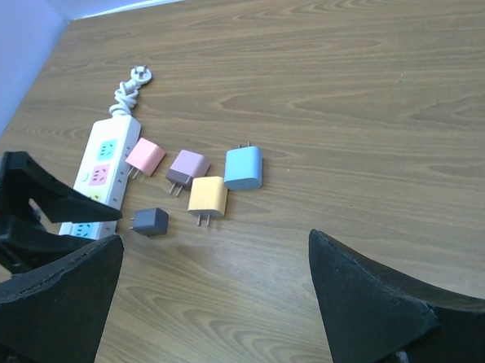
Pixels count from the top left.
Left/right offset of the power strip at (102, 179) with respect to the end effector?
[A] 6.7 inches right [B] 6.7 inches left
[B]
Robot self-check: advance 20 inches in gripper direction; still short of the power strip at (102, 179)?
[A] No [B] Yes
[A]
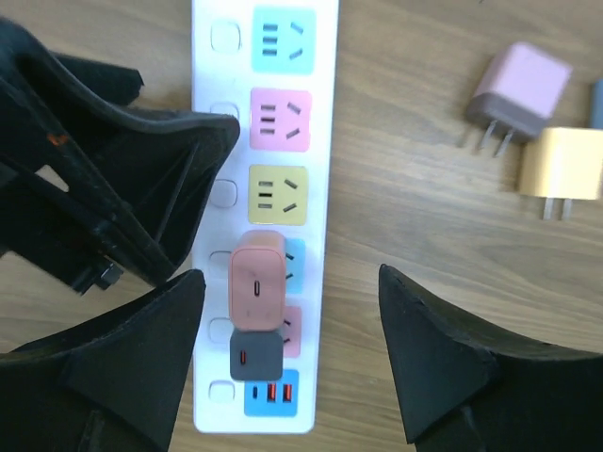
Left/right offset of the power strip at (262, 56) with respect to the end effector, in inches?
0.6 inches left
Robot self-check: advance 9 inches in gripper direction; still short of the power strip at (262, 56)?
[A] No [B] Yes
[A]
